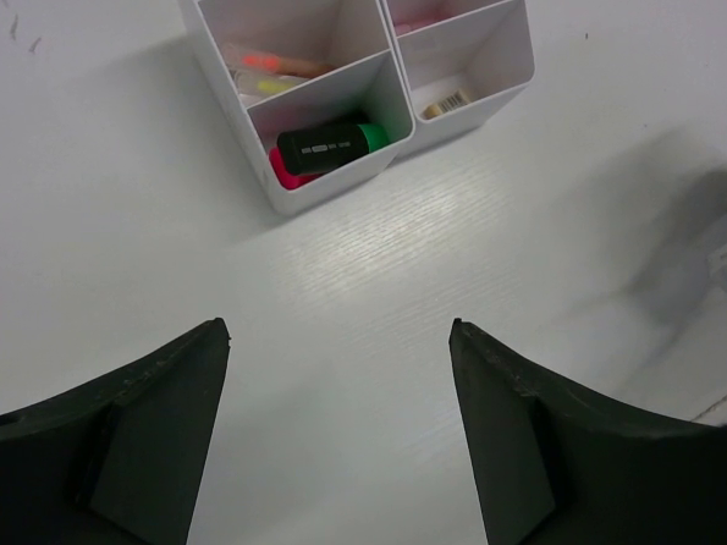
Distance of the point at 75,143 from the lens, in centimeters? Roughly is fine. Spell it out.
Thirty-two centimetres
Estimate depth: the point at 263,529. Use centimeters. Roughly is fine. Spell it out.
Thirty-two centimetres
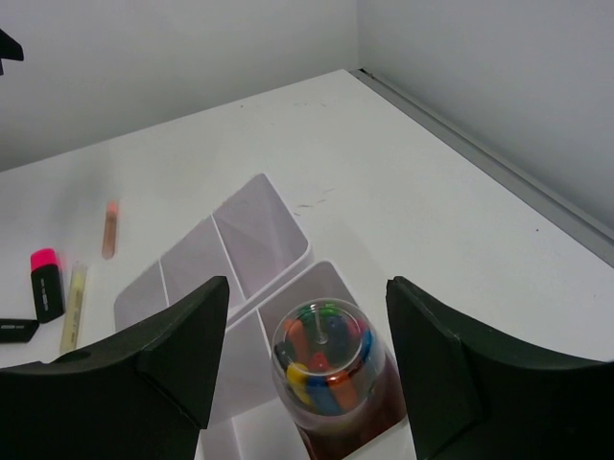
Distance of the point at 202,126 from the lens, in centimeters? Roughly is fine. Spell it out.
Sixty-five centimetres
Estimate depth: the point at 514,319. Use centimeters. Roughly is fine. Spell it out.
Thirty-one centimetres
